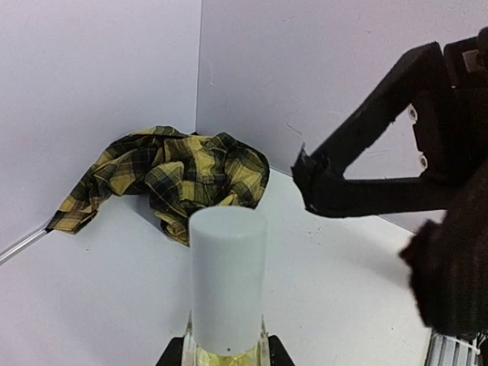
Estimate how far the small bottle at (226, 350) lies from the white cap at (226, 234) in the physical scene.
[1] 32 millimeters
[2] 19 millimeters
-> 1
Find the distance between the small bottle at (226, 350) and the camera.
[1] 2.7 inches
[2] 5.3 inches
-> 1
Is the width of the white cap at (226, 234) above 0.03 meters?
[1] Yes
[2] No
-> 2
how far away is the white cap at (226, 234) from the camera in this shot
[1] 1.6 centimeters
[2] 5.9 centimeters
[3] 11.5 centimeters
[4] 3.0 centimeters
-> 2
